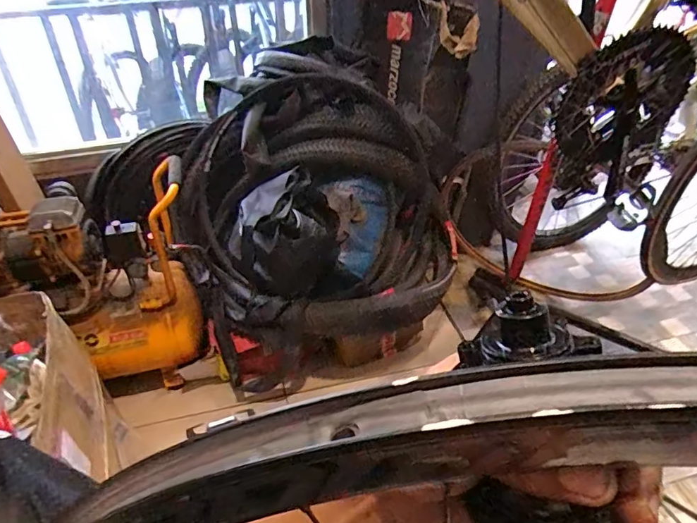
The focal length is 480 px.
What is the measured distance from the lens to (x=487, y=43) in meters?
1.309

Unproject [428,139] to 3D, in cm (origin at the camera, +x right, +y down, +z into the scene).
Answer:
(22.1, -33.7, 132.8)

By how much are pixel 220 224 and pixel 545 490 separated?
1.248m

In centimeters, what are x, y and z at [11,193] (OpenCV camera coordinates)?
(-89.1, -18.0, 125.5)

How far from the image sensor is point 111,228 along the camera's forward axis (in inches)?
45.40

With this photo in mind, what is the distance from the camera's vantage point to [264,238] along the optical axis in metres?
1.190

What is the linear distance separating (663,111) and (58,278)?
130.8cm

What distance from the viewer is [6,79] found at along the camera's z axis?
4.648 ft

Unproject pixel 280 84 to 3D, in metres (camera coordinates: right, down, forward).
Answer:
(-0.181, -0.465, 1.258)

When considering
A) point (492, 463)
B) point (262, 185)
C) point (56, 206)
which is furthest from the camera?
point (262, 185)

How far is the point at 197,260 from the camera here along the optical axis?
51.63 inches

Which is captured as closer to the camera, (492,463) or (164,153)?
(492,463)

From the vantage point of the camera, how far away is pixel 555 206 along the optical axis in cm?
178.2

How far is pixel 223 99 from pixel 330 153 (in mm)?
337

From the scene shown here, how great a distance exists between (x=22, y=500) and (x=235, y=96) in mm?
1205

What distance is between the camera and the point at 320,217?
1.211m

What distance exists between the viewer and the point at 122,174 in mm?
1366

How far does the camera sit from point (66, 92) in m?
1.468

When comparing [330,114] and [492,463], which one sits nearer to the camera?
[492,463]

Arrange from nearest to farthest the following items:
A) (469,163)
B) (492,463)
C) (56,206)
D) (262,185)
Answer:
(492,463), (56,206), (262,185), (469,163)

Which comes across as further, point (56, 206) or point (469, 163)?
point (469, 163)

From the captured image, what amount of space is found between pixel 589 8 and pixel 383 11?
677mm

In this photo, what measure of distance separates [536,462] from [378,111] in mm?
1188
